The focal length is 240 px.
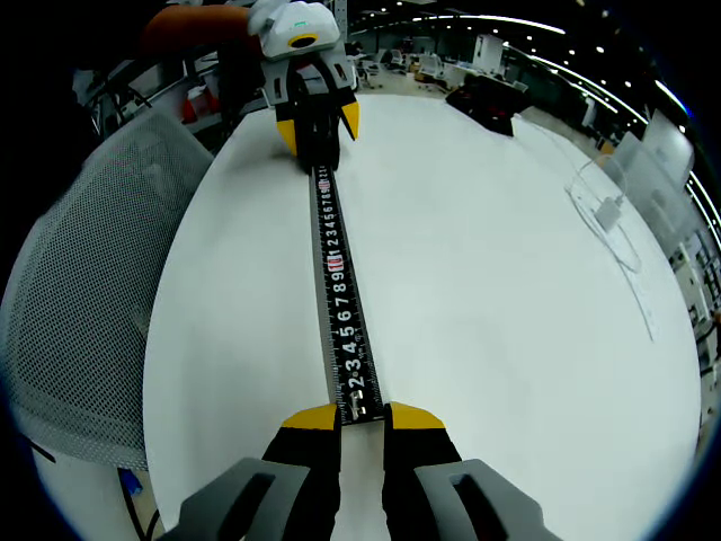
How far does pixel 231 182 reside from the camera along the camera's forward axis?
250 millimetres

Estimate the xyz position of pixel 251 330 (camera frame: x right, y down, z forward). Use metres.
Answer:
(-0.077, 0.032, 0.149)

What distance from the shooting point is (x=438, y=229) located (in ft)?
0.636

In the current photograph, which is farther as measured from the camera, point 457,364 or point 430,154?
point 430,154

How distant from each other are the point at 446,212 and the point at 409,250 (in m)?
0.062

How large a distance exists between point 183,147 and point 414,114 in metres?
0.414

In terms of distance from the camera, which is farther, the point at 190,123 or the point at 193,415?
the point at 190,123

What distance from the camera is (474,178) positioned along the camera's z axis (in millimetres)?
236

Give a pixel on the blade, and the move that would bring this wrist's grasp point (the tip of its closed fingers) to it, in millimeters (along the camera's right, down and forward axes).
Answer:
(341, 306), offset (-18, -48, 25)

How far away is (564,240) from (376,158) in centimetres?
24.2

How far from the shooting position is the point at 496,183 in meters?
0.235

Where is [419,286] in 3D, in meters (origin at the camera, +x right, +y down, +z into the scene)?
(0.039, 0.002, 0.166)

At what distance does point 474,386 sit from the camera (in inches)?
5.09

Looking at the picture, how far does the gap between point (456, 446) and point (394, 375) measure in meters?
0.061

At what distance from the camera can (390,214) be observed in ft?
0.669

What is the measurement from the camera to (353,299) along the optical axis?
0.154 m

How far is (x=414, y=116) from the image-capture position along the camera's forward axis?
0.356 m
